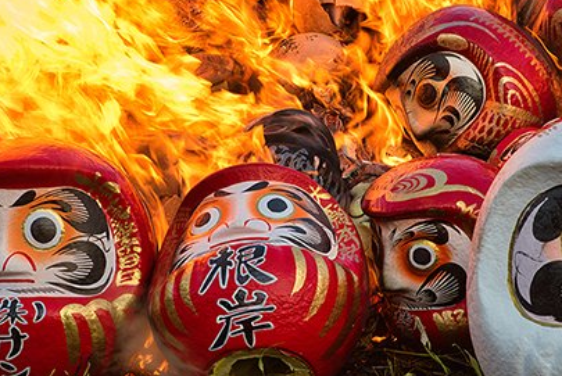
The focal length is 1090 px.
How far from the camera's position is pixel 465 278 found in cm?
388

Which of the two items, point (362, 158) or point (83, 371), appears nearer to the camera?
point (83, 371)

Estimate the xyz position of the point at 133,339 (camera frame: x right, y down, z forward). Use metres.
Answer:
(-0.50, 0.51, 3.70)

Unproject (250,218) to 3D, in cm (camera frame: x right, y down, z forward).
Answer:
(-10, 10, 364)

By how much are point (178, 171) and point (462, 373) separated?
6.21ft

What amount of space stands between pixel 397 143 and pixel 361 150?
0.67 ft

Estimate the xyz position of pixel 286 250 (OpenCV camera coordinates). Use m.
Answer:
(0.02, 0.20, 3.47)

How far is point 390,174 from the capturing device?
4.16 meters

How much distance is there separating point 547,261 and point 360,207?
1.53 metres

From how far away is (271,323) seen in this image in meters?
3.39

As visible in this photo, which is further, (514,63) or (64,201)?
(514,63)

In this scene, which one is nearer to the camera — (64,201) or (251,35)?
(64,201)

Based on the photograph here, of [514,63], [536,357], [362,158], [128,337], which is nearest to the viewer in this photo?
[536,357]

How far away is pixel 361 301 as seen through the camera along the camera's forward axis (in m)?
3.59

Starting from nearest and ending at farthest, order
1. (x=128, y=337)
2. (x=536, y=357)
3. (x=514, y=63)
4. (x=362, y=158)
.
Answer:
(x=536, y=357) < (x=128, y=337) < (x=514, y=63) < (x=362, y=158)

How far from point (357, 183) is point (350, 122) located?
3.77 ft

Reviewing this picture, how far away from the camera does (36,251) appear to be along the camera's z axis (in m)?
3.60

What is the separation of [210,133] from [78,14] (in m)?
0.88

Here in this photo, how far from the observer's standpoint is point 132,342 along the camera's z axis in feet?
12.1

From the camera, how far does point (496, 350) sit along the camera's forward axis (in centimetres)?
323

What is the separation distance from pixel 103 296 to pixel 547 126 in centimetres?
160

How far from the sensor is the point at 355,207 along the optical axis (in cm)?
462

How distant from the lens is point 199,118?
16.8 feet
